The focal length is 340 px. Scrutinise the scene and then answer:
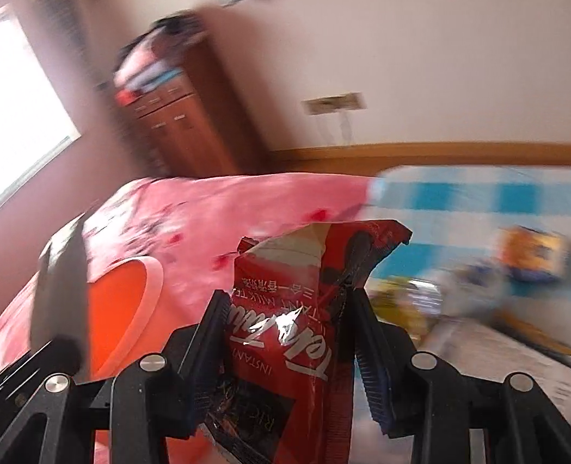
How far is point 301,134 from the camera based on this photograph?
194.8cm

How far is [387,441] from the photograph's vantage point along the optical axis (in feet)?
0.66

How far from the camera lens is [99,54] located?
6.989 ft

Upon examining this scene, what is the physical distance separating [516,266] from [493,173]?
0.17m

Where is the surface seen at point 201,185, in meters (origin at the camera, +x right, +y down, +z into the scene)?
(-0.277, -0.150, 1.069)

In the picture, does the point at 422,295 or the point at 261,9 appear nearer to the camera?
the point at 422,295

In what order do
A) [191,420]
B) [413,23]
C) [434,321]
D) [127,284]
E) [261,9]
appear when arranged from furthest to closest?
[261,9] → [413,23] → [127,284] → [434,321] → [191,420]

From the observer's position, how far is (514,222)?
1.002 feet

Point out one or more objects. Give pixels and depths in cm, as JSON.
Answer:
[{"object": "crumpled red plastic snack wrapper", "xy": [291, 360], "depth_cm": 8.3}]

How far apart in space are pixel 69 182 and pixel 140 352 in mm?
2598

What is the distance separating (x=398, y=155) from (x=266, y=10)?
1.01 meters

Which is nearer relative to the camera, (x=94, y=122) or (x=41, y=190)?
(x=41, y=190)

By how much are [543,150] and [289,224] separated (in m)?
1.22

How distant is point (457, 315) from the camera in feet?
0.77

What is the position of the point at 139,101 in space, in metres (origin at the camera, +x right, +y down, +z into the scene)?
(-1.083, -0.940, 2.166)

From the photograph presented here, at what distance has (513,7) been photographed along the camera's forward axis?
31.00 inches

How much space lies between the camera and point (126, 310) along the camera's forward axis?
0.39 meters

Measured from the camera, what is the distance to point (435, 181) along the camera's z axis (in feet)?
1.36
